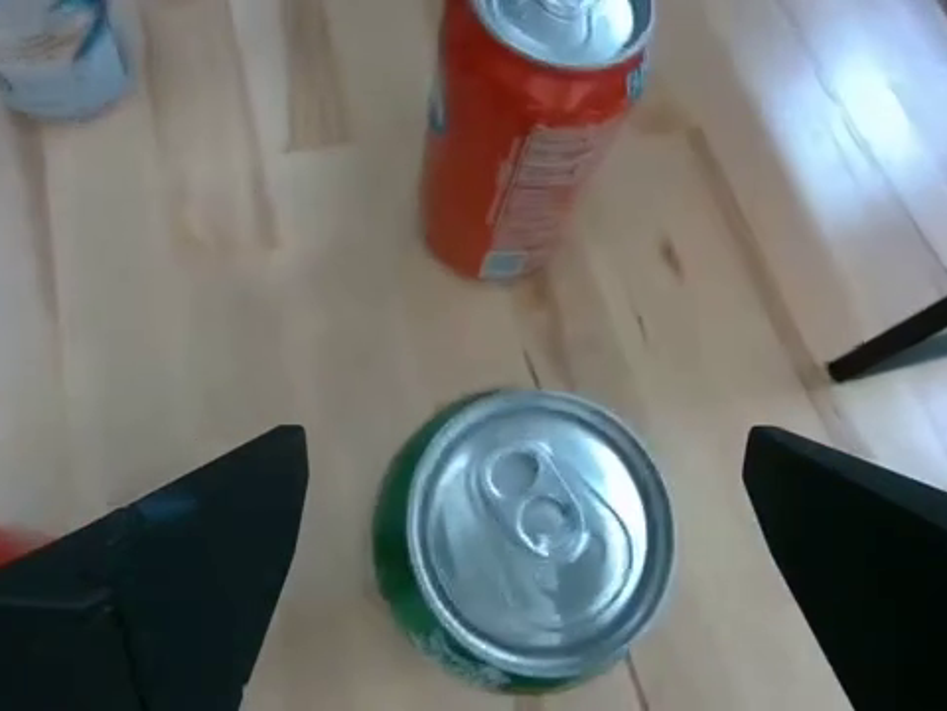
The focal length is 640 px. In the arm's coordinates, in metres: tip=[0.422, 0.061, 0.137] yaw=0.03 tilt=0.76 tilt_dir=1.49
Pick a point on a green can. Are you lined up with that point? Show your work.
Green can: at (525, 530)
Going straight down, the gripper lands at: (526, 481)
Error right in the picture: about 0.000 m
Error up in the picture: about -0.009 m
Picture right, in the arm's axes = (cos(yaw), sin(yaw)) = (cos(0.03), sin(0.03)) = (1.000, 0.030)
Picture up, in the arm's axes = (-sin(yaw), cos(yaw)) = (-0.030, 1.000)
Move = error right * picture right + error up * picture up = 0.000 * (1.000, 0.030) + (-0.009) * (-0.030, 1.000) = (0.000, -0.009) m
Goal = tip + move = (0.422, 0.061) + (0.000, -0.009) = (0.422, 0.052) m
Distance to move = sqrt(0.000^2 + (-0.009)^2) = 0.009 m
Lined up (within 0.02 m)? 0.009 < 0.02, so yes
